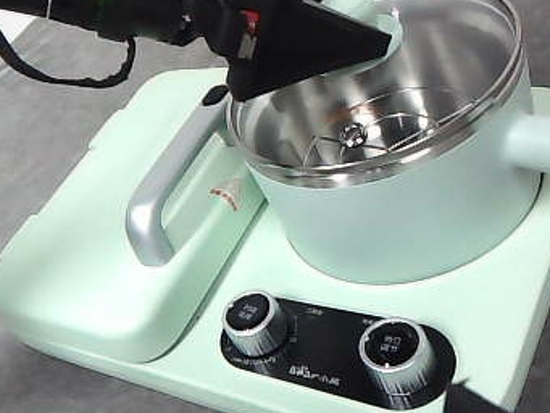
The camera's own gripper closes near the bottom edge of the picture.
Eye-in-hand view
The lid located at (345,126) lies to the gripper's right.
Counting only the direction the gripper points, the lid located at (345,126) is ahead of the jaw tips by 315mm.
